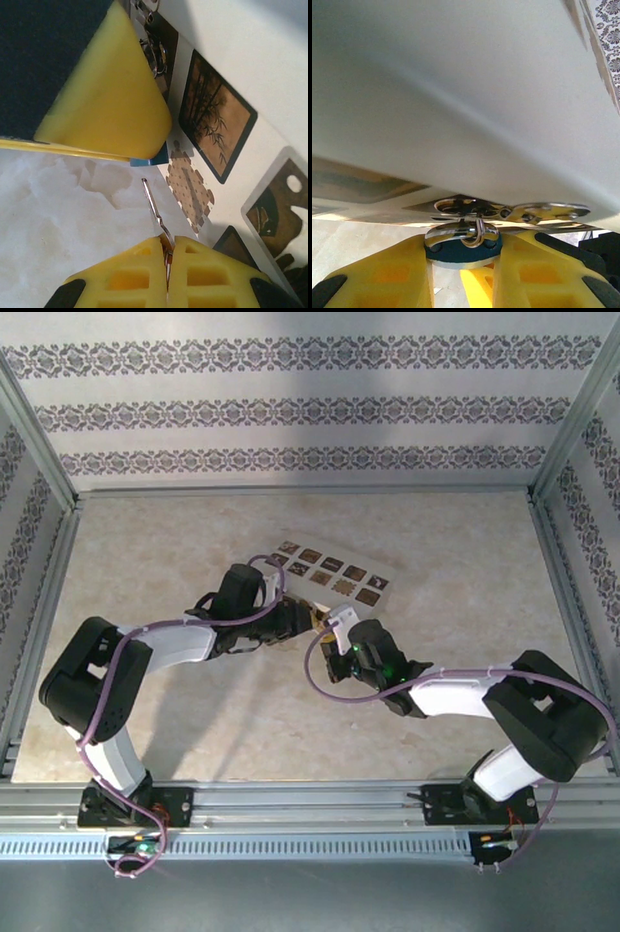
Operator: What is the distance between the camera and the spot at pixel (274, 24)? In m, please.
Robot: 0.039
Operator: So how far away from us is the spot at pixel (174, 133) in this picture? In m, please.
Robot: 0.102
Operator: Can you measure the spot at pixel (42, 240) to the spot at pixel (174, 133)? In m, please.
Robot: 0.117
